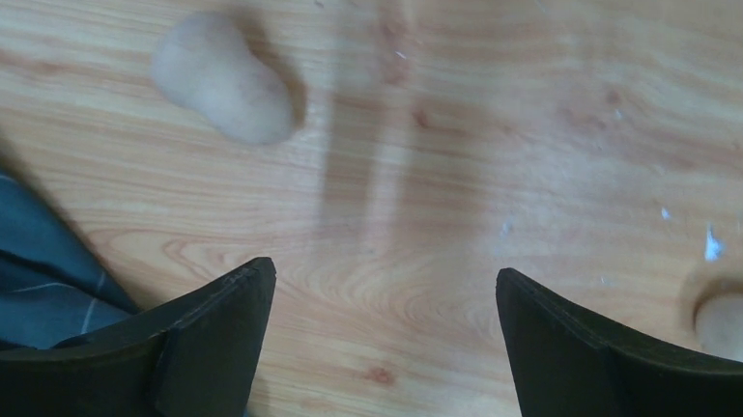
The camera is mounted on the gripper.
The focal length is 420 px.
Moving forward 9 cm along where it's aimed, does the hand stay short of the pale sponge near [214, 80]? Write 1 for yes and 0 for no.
0
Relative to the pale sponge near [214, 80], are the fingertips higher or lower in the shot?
Lower.
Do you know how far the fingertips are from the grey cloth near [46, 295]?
17.4 cm.
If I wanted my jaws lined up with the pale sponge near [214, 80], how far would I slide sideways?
6.1 cm left.
